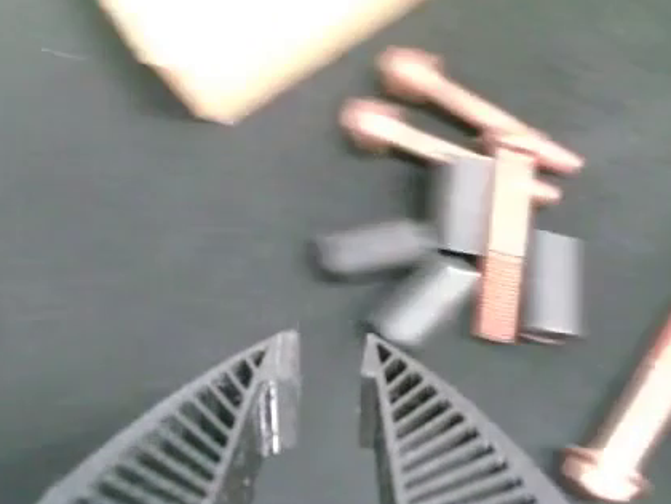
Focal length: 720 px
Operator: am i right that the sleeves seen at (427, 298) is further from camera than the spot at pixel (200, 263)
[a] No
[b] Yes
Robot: a
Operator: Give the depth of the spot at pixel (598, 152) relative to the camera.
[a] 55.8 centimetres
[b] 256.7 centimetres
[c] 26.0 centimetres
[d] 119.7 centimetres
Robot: c
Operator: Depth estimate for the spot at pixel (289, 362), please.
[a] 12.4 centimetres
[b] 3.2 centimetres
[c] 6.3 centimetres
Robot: a
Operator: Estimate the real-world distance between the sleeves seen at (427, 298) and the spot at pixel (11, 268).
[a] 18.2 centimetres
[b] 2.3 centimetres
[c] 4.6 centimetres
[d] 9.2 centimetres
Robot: a
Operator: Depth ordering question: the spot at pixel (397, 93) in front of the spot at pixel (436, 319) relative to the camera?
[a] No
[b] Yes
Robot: a
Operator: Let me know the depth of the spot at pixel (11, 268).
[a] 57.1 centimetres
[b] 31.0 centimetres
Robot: b
